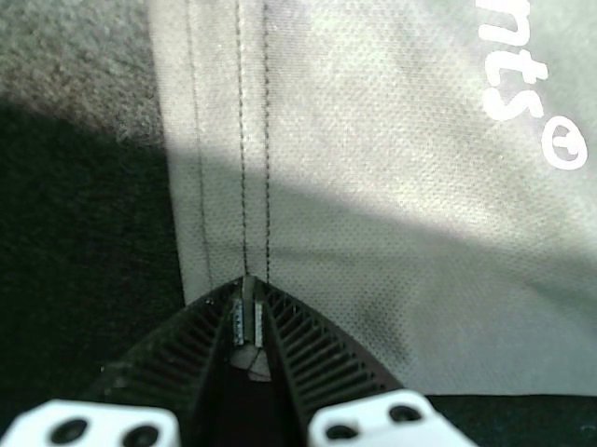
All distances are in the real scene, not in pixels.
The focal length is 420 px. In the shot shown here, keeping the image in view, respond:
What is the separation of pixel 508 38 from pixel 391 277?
0.08 metres

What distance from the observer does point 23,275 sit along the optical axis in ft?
0.42

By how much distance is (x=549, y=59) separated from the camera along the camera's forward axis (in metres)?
0.13

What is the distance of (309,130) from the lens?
0.12 meters

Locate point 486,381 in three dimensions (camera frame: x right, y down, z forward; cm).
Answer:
(6.7, 5.5, 14.4)

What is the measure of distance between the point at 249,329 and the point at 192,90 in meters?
0.07

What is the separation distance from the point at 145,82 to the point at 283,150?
42 millimetres

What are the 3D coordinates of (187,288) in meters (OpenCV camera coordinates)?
(-0.030, 0.022, 0.129)

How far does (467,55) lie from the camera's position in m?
0.12

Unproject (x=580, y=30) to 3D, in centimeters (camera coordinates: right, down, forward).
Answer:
(8.7, -5.6, 12.5)

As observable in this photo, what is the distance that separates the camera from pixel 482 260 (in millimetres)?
135

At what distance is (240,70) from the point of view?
0.12 m

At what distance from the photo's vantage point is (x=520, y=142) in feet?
0.42

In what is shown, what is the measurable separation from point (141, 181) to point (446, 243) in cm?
9.4

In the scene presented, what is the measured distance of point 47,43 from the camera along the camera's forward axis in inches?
4.44

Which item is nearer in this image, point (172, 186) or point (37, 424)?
point (37, 424)

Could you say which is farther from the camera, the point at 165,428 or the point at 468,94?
the point at 468,94

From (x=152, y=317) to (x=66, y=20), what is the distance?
0.286 feet

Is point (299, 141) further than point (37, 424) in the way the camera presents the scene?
Yes

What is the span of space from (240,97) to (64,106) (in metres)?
0.05

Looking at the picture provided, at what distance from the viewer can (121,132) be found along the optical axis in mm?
119
